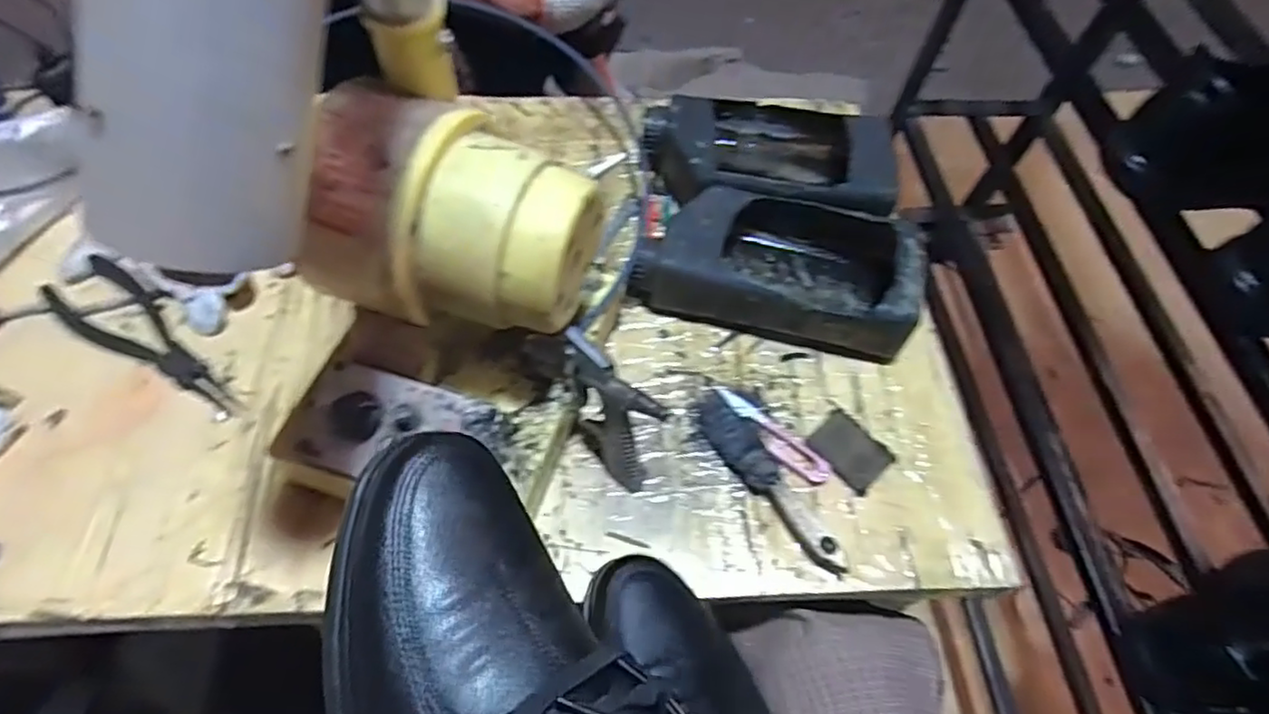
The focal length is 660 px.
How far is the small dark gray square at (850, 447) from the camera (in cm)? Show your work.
Edges: (819, 424), (879, 477)
Real size across the line of sight: about 5.8 cm
Size in the image = sqrt((879 - 819)^2 + (477 - 424)^2) = 80 px
Depth = focal length * real size / size in the image = 660 * 5.8 / 80 = 47.9 cm
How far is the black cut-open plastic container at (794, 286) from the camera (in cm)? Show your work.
Edges: (636, 250), (921, 308)
Real size across the line of sight: about 23.8 cm
Size in the image = sqrt((921 - 636)^2 + (308 - 250)^2) = 291 px
Depth = focal length * real size / size in the image = 660 * 23.8 / 291 = 54.0 cm
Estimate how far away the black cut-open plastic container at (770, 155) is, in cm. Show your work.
Edges: (645, 148), (896, 163)
Real size across the line of sight: about 22.6 cm
Size in the image = sqrt((896 - 645)^2 + (163 - 148)^2) = 251 px
Depth = focal length * real size / size in the image = 660 * 22.6 / 251 = 59.4 cm
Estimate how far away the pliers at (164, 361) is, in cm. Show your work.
Edges: (41, 286), (237, 413)
Real size across the line of sight: about 17.8 cm
Size in the image = sqrt((237 - 41)^2 + (413 - 286)^2) = 234 px
Depth = focal length * real size / size in the image = 660 * 17.8 / 234 = 50.2 cm
